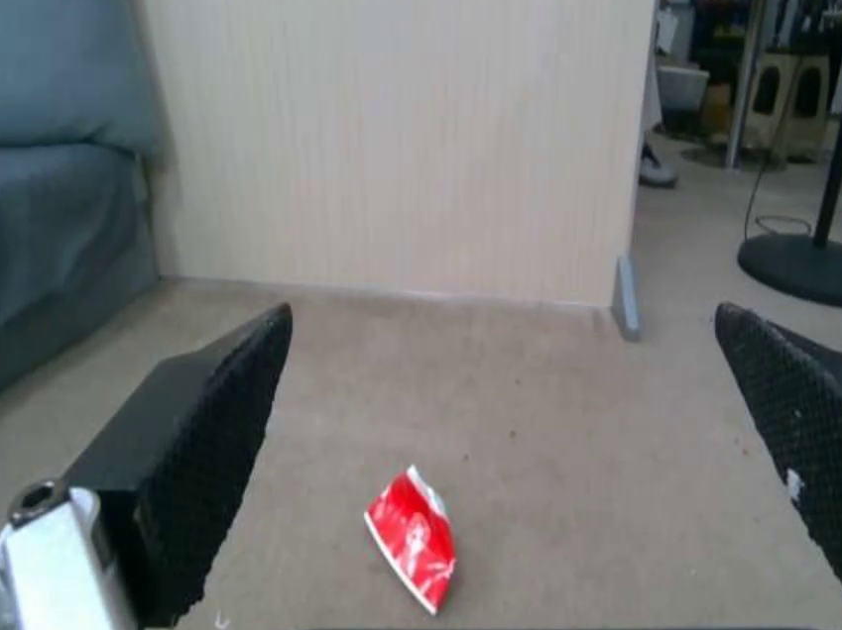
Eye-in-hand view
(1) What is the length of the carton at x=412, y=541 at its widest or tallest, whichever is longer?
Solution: Around 13.4 centimeters, longest side.
